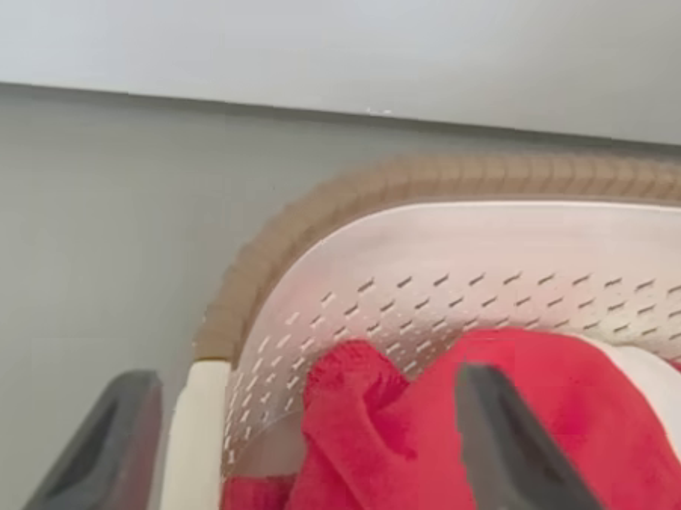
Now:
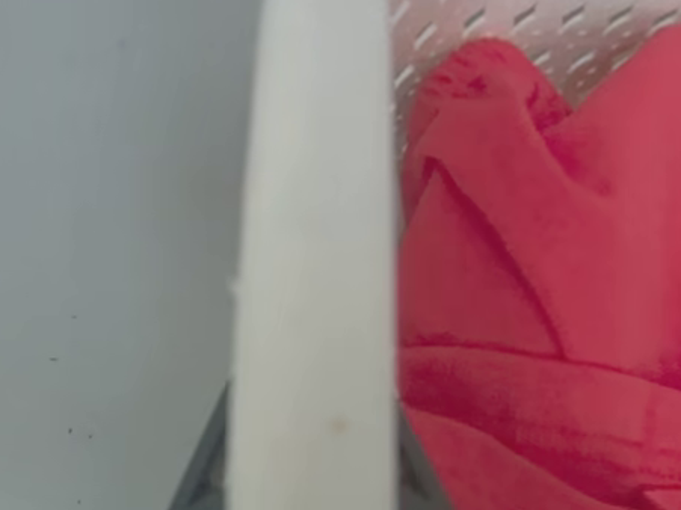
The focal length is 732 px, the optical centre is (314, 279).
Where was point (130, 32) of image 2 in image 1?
[138, 287]
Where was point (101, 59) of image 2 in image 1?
[116, 307]
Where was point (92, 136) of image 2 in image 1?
[108, 365]
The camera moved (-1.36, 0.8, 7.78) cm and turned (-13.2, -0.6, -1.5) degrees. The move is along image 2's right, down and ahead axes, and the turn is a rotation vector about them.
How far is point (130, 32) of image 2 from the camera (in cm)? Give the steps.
Same point in image 1: (138, 287)
Lens distortion: small
Corrected for the turn = (138, 287) rotated by (13.2, 0.6, 1.5) degrees = (144, 111)
Parallax in y = 111 − 32 = 79 px
Pixels from centre = 111 − 279 = -168 px
Depth = (focal length × move down − pixels from centre × move ahead) / parallax = (732 × 0.8 − (-168) × 7.78) / 79 = (585.6 − (-1307.04)) / 79 = 1892.64 / 79 = 24.0 cm
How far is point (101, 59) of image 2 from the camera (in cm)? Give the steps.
Same point in image 1: (116, 307)
Lens distortion: small
Corrected for the turn = (116, 307) rotated by (13.2, 0.6, 1.5) degrees = (122, 132)
Parallax in y = 132 − 59 = 73 px
Pixels from centre = 132 − 279 = -147 px
Depth = (focal length × move down − pixels from centre × move ahead) / parallax = (732 × 0.8 − (-147) × 7.78) / 73 = (585.6 − (-1143.66)) / 73 = 1729.26 / 73 = 23.7 cm
